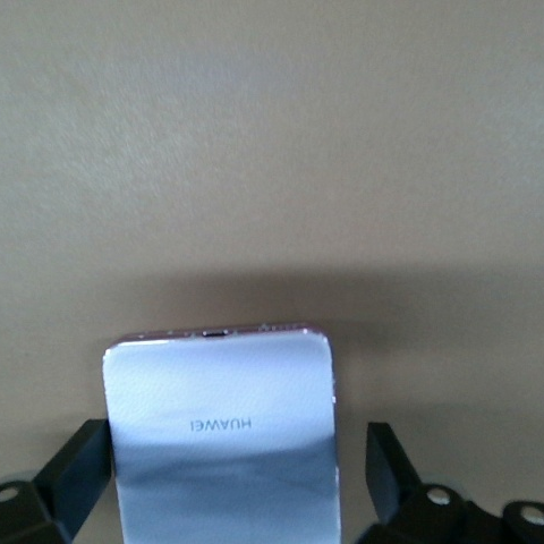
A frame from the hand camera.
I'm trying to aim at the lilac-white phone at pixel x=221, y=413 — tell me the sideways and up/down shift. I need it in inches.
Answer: left 0.2 inches / up 0.8 inches
